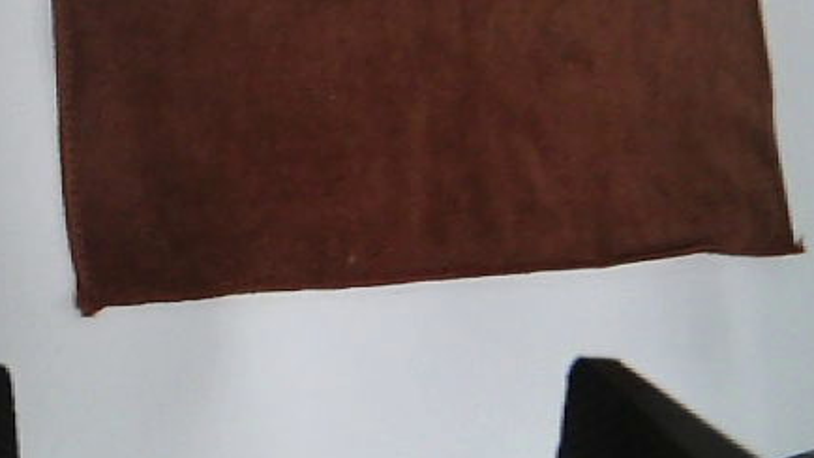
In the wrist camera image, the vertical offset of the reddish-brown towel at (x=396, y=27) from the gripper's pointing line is 0.6 cm up.
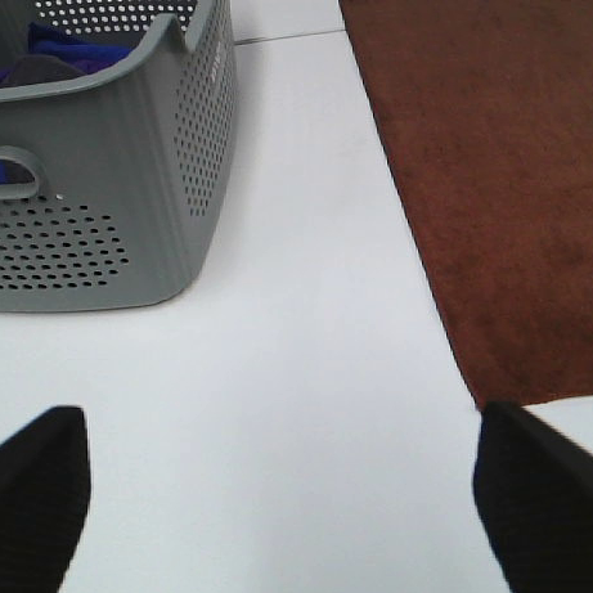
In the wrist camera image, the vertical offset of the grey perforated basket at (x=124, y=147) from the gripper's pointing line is 1.7 cm up.
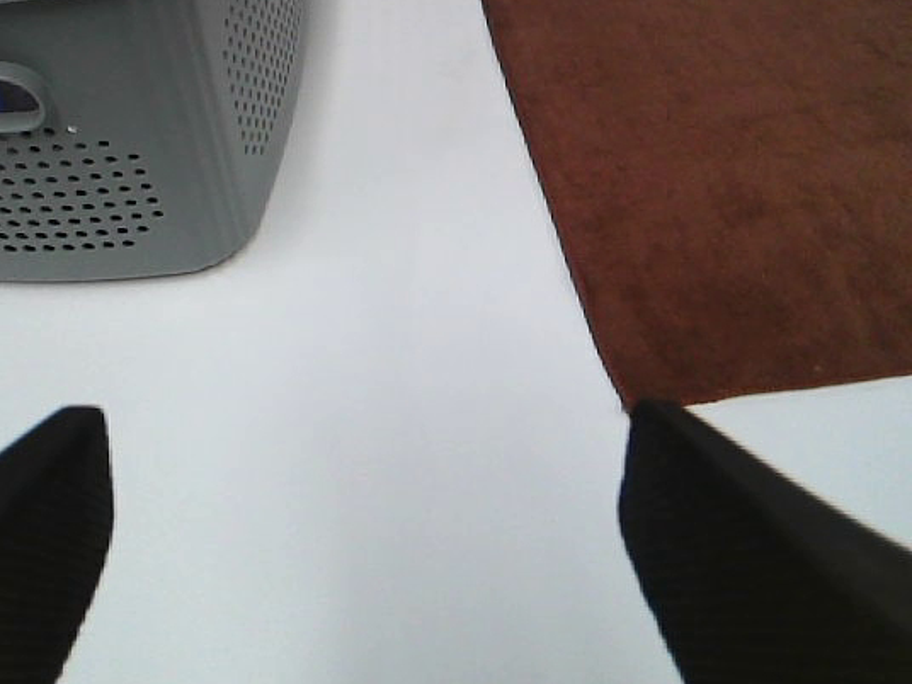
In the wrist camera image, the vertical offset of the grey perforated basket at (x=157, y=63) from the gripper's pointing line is 1.7 cm up.
